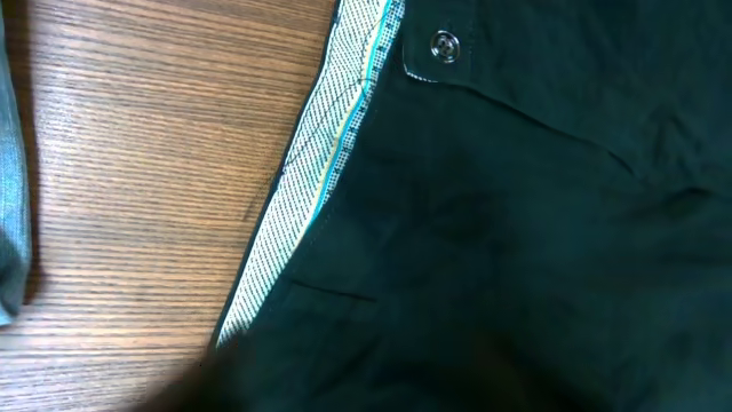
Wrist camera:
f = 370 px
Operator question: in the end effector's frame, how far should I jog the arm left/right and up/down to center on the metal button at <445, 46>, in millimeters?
Move the gripper 37 millimeters to the right and 64 millimeters up.
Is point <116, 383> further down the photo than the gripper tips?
Yes.
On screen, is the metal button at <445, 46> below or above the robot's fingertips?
In the photo, the metal button at <445, 46> is above the robot's fingertips.
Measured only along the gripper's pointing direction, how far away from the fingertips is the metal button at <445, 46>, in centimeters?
It's 11.5 centimeters.
